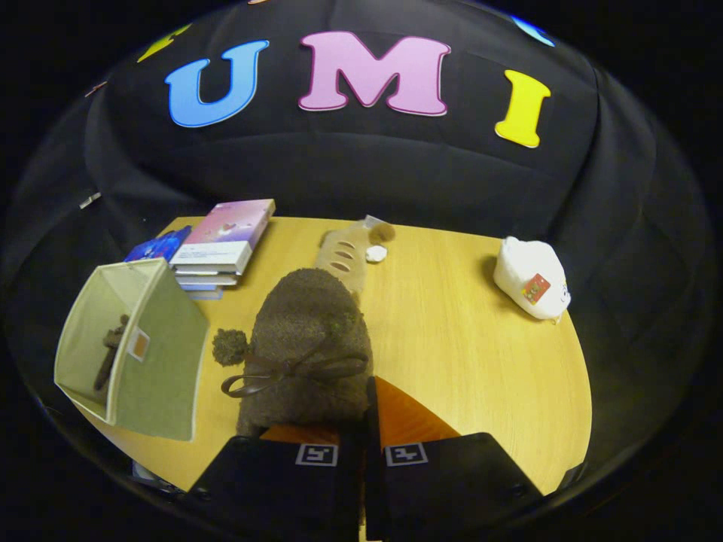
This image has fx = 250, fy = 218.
Let me know the depth of pixel (x=415, y=296).
about 0.450 meters
Which one is closer to the lens, pixel (x=273, y=239) or pixel (x=303, y=339), in this image?
pixel (x=303, y=339)
In three-dimensional space, how far apart are pixel (x=415, y=296) and pixel (x=273, y=239)?
about 0.377 meters
Give the depth of pixel (x=401, y=131) relative to the camera.
about 0.516 meters
Can you tell how far pixel (x=197, y=168) is from the camera?
about 0.610 meters
What is the distance between the camera and pixel (x=463, y=190)?
about 0.623 meters
Is pixel (x=336, y=215) less than 1.7 meters away from where the picture was taken? Reply YES or NO.
YES
